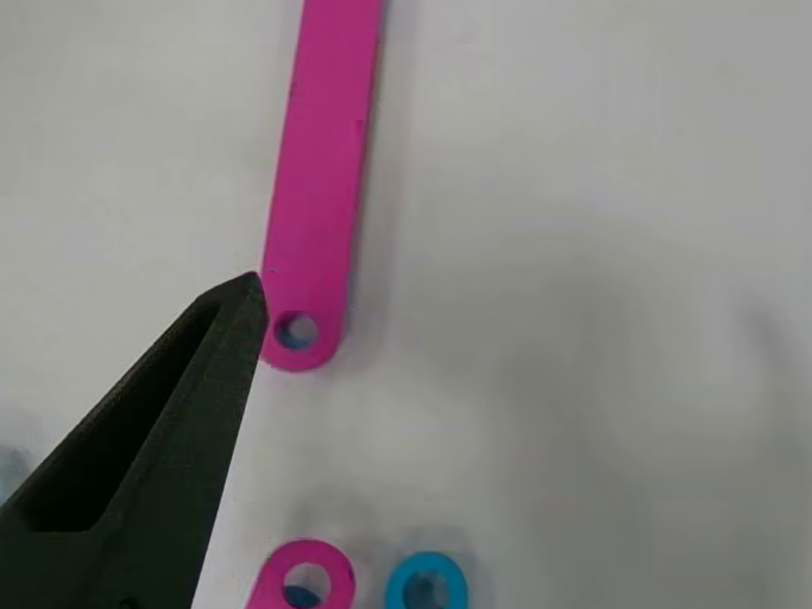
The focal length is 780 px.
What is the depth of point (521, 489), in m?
0.184
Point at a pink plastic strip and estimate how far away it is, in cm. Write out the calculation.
Position in the image: (312, 223)
Edge pixels: (281, 136), (364, 146)
Apparent size = √((364 - 281)² + (146 - 136)²) = 84 px
Real size ≈ 2.0 cm
Distance from the camera = focal length × real size / apparent size = 780 × 2.0 / 84 = 18.6 cm
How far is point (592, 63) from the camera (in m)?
0.229
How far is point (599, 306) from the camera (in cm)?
20.2
